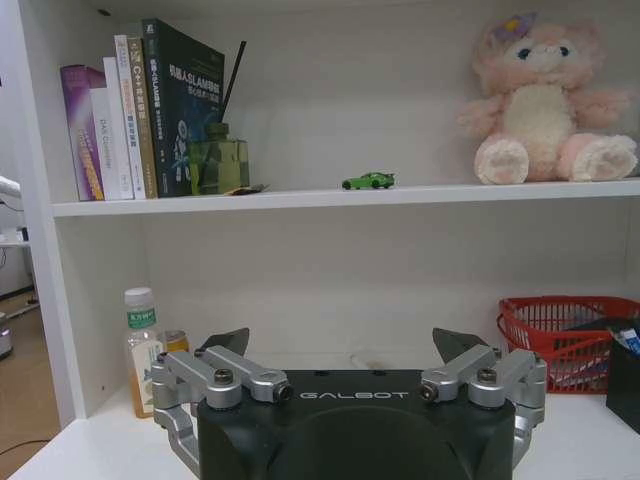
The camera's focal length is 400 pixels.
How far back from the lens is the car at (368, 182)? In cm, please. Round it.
58 centimeters
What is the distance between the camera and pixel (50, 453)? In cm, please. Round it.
55 centimeters
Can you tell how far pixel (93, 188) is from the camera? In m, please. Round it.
0.62 meters
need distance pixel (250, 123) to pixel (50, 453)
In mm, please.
622 millimeters
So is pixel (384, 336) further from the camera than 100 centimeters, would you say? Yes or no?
no
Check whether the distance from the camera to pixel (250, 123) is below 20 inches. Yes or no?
no
